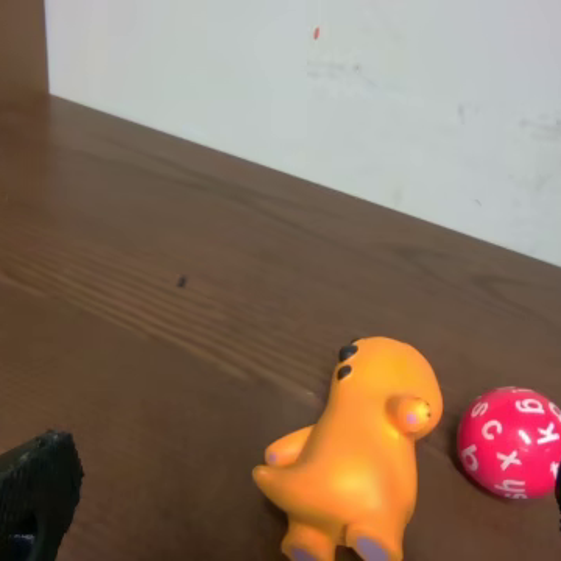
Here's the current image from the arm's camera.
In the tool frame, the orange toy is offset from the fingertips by 1 centimeter right, 10 centimeters down and 9 centimeters forward.
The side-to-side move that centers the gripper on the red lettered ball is 11 centimeters right.
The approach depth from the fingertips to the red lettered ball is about 15 centimeters.
